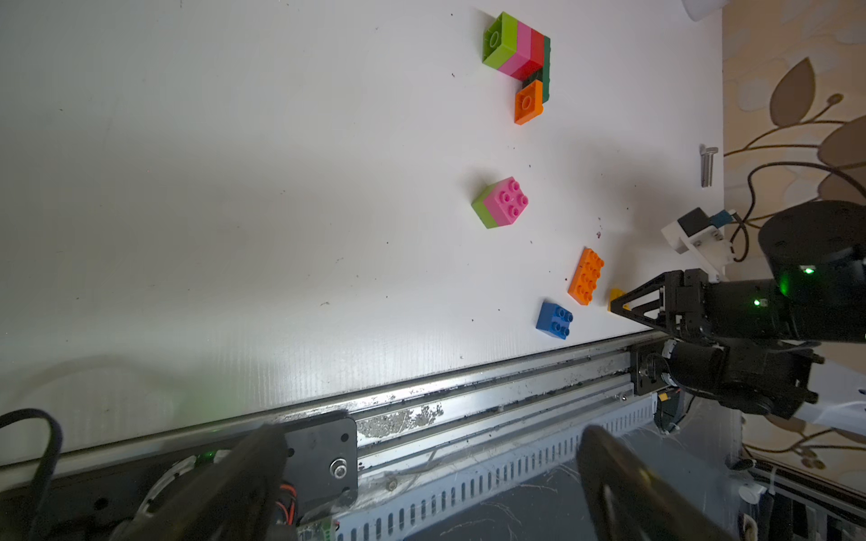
Which side should I shove the small orange brick at (587, 273) from, left or right, so it slides out of the frame across the closer side edge?
a: left
b: right
a
As the camera sees it, are both 'the gripper isn't right of the blue brick at (555, 318)' and 'the blue brick at (555, 318) isn't left of the gripper' true?
a: yes
b: no
a
